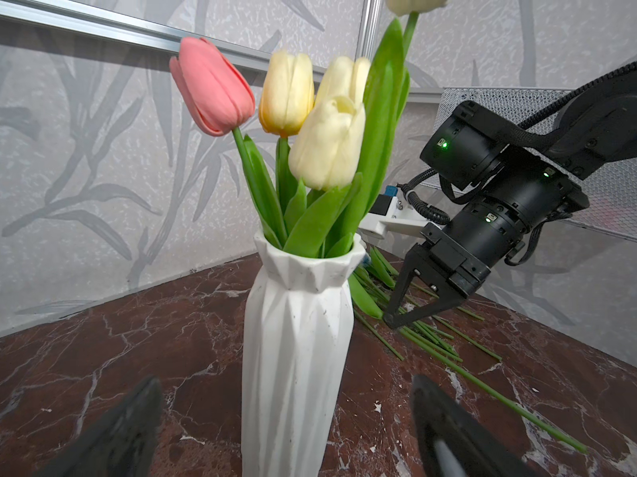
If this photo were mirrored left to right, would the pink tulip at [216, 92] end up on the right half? yes
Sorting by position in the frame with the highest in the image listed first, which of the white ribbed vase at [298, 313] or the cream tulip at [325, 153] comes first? the cream tulip
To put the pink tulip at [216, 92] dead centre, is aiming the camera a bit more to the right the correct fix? no
